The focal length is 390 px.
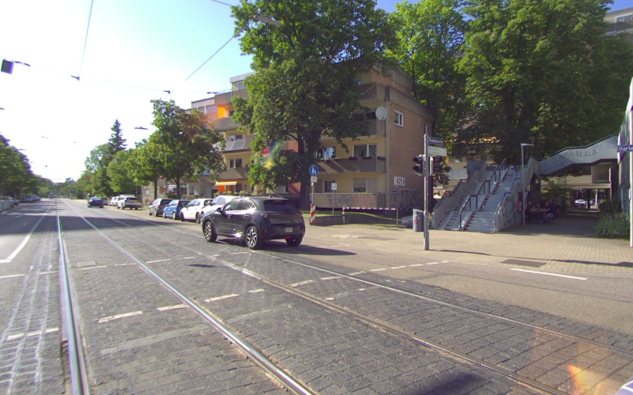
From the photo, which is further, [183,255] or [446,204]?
[446,204]

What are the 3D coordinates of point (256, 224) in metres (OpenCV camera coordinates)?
(-1.76, 0.75, 11.42)

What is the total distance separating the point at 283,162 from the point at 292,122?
10.8 feet

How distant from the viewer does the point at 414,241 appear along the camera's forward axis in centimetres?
1360

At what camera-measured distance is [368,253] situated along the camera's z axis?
34.9 ft

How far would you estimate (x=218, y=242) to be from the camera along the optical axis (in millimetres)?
12453

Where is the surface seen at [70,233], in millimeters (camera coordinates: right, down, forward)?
(-9333, 1308, 14992)

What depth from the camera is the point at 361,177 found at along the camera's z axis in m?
32.4

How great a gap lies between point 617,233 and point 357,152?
17694 mm

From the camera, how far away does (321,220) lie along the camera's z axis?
22274 millimetres

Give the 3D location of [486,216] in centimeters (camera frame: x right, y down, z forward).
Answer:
(877, 95, 2016)

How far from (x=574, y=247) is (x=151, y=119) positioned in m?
34.8

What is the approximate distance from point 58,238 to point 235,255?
7.41 meters

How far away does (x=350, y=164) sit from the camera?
31.2 metres

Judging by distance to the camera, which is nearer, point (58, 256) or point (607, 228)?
point (58, 256)

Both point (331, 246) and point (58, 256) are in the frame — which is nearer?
point (58, 256)

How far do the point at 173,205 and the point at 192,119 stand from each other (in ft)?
38.0

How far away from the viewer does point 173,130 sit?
35.4 metres

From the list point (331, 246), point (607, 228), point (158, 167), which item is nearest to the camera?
point (331, 246)

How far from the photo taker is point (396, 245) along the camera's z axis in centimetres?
1258

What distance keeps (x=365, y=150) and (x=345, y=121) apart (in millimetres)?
11362

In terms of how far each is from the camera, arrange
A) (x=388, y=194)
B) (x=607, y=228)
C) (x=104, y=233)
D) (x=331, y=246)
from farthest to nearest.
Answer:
(x=388, y=194), (x=607, y=228), (x=104, y=233), (x=331, y=246)

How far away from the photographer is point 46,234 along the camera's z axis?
1450 centimetres
